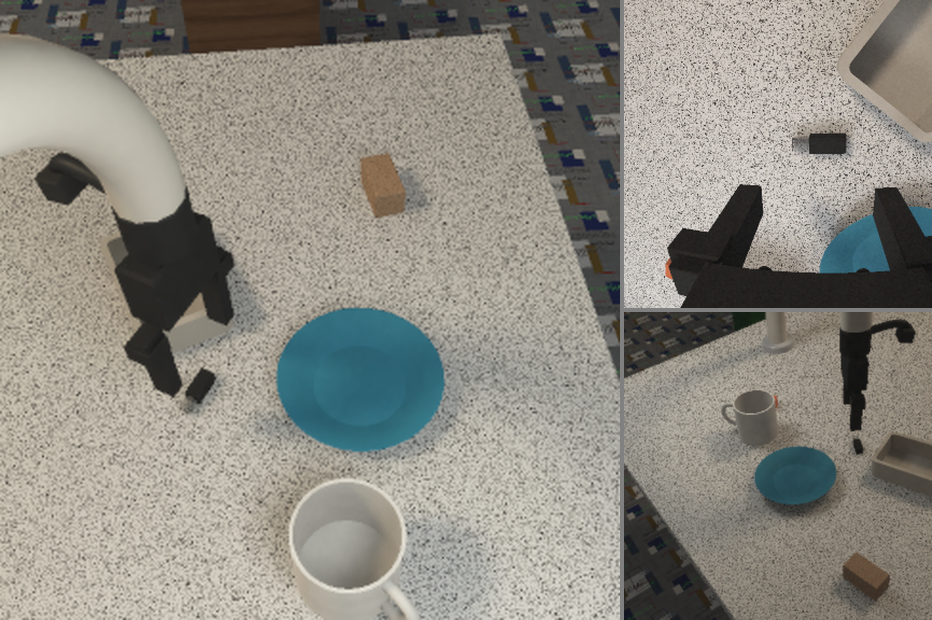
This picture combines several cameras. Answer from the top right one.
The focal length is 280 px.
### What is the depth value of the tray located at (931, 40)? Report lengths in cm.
Depth: 19.7 cm.

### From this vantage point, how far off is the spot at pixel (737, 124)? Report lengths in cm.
I'd say 25.7 cm.

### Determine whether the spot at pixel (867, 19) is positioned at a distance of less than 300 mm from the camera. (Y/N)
Y

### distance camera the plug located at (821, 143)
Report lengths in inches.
I'd say 9.2 in.

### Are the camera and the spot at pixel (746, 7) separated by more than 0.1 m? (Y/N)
Y

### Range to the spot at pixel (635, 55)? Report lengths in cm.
25.4 cm or so.

